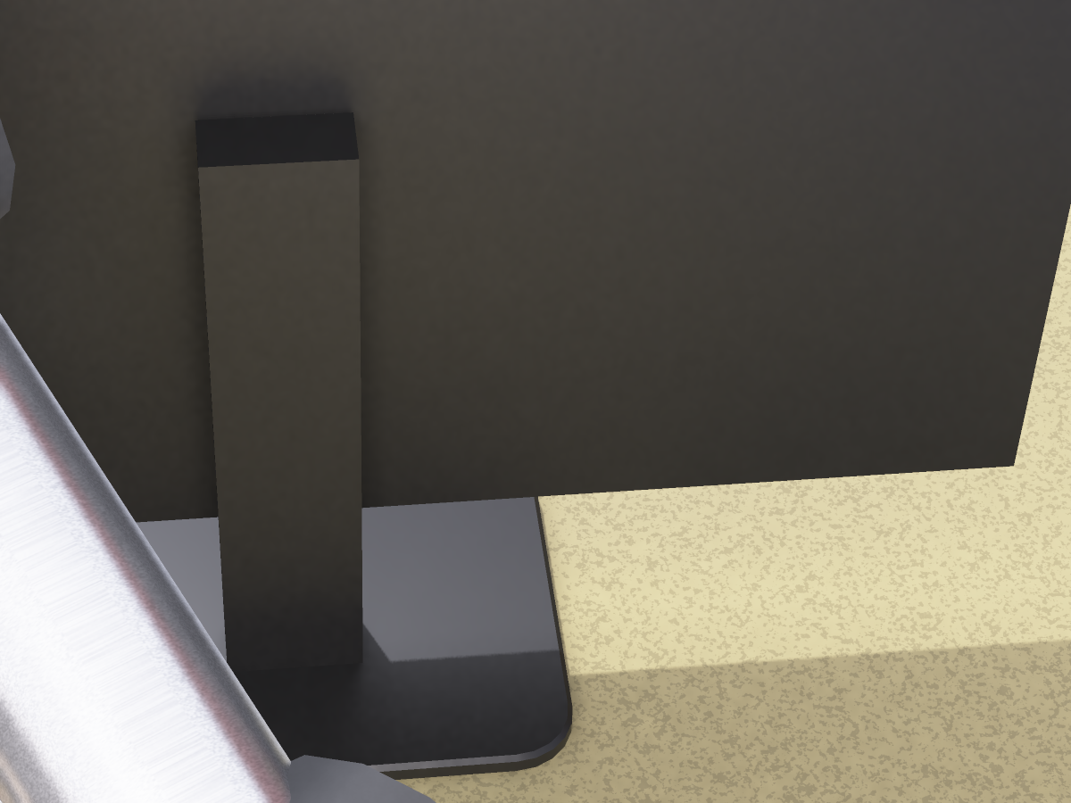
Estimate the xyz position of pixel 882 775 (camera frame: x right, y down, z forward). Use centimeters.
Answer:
(13.9, 15.0, 120.2)

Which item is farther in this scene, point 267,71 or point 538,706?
point 538,706

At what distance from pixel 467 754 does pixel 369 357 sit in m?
0.170

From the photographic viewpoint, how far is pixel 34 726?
76.2 cm

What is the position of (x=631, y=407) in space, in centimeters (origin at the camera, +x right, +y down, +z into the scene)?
(3.7, 0.2, 117.1)

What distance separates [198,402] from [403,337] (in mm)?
83

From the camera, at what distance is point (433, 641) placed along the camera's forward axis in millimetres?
1230

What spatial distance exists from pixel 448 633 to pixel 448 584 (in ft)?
0.088

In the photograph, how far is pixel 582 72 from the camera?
104.8 centimetres

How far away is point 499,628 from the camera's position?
123.6cm

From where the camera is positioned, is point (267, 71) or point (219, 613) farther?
point (219, 613)

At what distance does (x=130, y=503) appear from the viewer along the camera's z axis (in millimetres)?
1176

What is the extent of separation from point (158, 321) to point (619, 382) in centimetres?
18.1

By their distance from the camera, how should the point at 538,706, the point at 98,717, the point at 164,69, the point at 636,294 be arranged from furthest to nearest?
the point at 538,706 > the point at 636,294 > the point at 164,69 > the point at 98,717

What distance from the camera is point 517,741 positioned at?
1.195 meters

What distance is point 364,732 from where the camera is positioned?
1196mm

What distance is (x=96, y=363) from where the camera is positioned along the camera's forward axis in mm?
1120
